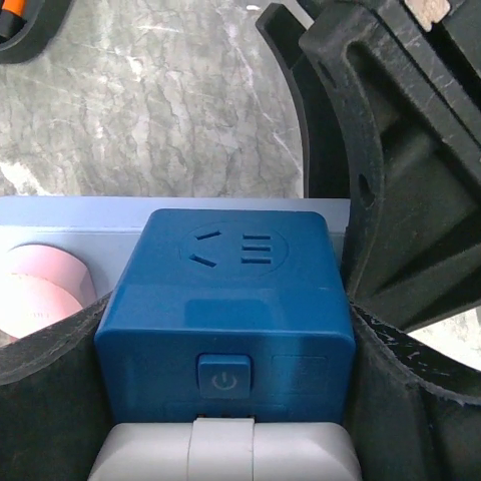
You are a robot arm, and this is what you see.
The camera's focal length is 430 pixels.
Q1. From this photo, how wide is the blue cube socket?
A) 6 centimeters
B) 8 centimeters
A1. A) 6 centimeters

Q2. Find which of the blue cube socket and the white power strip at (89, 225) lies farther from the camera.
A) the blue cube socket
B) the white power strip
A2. B) the white power strip

